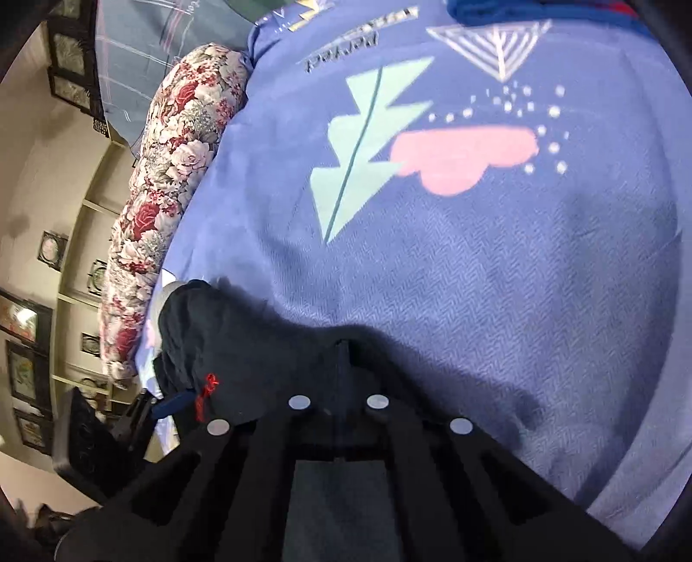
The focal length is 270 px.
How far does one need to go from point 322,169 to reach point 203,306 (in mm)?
146

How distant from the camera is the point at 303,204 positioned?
0.653ft

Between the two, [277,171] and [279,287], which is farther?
[277,171]

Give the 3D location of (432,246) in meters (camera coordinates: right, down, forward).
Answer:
(0.043, -0.017, 0.122)

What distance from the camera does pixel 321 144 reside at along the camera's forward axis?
203 millimetres

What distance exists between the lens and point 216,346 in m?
0.18

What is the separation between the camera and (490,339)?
0.305 ft

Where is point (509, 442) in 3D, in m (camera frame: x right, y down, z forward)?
(0.065, 0.062, 0.074)

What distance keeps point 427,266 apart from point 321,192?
104 millimetres

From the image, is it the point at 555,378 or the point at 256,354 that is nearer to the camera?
the point at 555,378

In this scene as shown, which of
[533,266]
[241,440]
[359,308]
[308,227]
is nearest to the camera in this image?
[241,440]

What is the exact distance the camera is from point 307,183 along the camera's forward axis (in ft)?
0.67

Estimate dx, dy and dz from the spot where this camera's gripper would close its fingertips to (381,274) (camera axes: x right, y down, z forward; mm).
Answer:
(19, -40, 9)

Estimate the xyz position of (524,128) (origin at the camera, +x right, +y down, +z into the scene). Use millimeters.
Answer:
(94, -79, 96)

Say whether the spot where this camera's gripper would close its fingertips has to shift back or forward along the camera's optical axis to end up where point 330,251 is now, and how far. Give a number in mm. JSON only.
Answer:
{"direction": "forward", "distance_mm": 38}

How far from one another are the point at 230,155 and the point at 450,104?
347mm

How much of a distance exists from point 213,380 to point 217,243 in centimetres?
17.9

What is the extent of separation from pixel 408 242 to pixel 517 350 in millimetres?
75

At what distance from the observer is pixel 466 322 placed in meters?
0.10

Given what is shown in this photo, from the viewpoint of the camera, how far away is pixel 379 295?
136mm

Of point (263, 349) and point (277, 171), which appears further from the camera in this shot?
point (277, 171)

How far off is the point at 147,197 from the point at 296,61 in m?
0.38

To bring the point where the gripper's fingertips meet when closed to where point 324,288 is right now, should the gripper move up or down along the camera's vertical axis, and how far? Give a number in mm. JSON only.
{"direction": "up", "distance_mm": 33}

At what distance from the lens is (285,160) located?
9.27 inches

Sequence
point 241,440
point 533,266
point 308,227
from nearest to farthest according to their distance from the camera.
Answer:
point 241,440
point 533,266
point 308,227

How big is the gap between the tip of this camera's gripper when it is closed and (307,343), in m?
0.02

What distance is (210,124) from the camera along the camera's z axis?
1.380 ft
